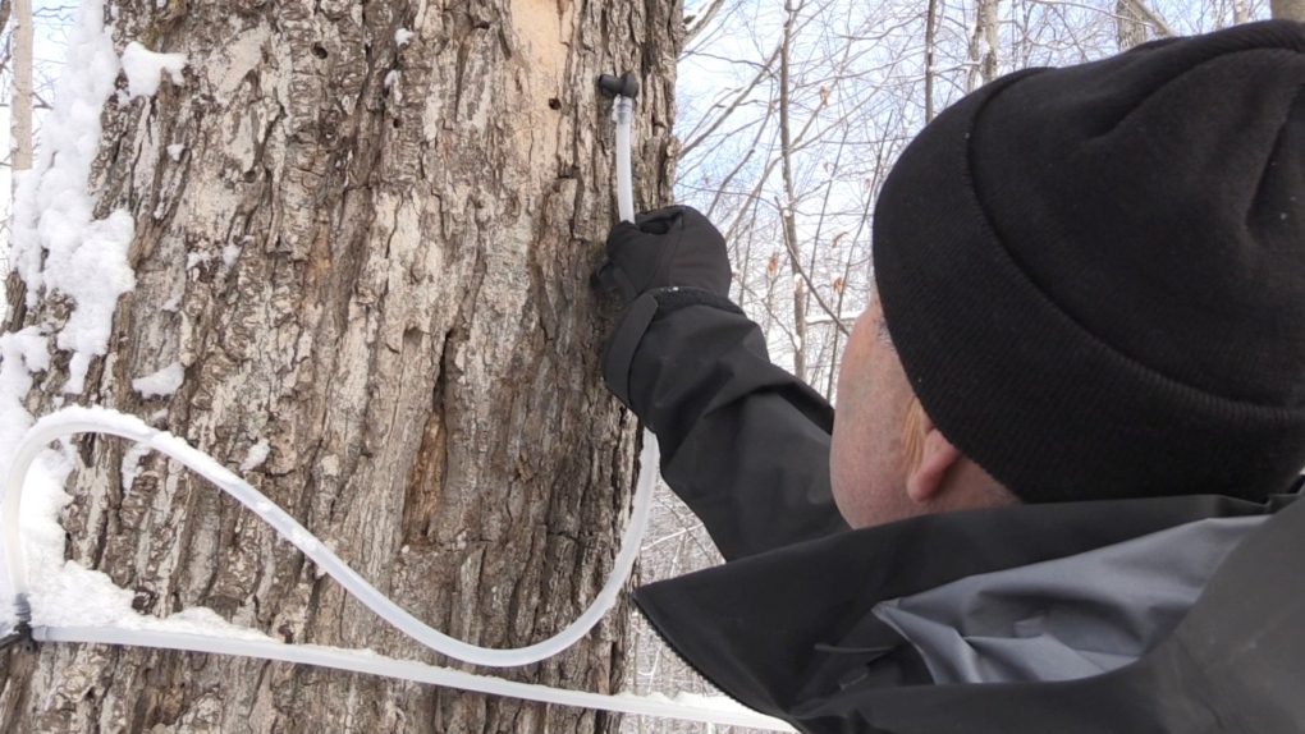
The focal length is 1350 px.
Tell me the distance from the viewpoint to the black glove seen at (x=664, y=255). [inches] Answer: It's 45.3 inches away.
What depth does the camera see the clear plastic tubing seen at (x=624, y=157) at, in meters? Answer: The depth is 1.193 meters.
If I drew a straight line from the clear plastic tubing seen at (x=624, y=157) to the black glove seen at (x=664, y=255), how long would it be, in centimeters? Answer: It's about 10.4 centimeters.
